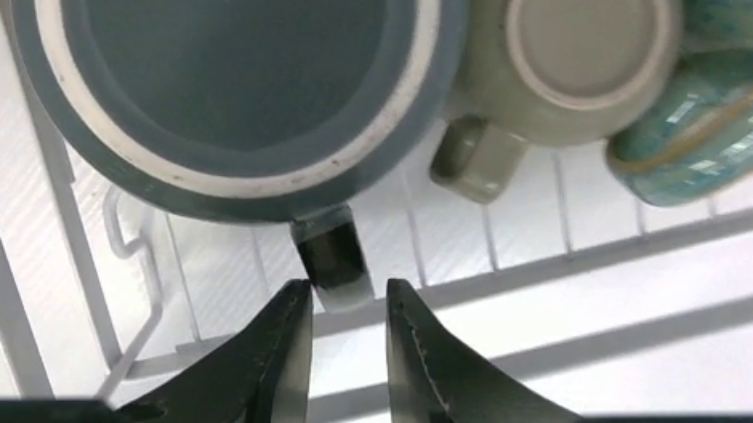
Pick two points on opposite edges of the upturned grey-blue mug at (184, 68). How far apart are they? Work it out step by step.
Actual span: about 7.9 cm
Opposite edges: (26, 68), (454, 68)
Apparent span = 454 - 26 = 428 px
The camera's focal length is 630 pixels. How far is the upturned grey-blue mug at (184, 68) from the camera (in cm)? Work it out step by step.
Distance = focal length * actual span / apparent span = 630 * 7.9 / 428 = 11.6 cm
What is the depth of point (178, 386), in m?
0.09
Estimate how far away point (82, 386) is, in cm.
26.0
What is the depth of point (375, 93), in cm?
11.4
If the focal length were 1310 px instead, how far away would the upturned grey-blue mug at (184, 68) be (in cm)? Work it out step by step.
Distance = focal length * actual span / apparent span = 1310 * 7.9 / 428 = 24.2 cm
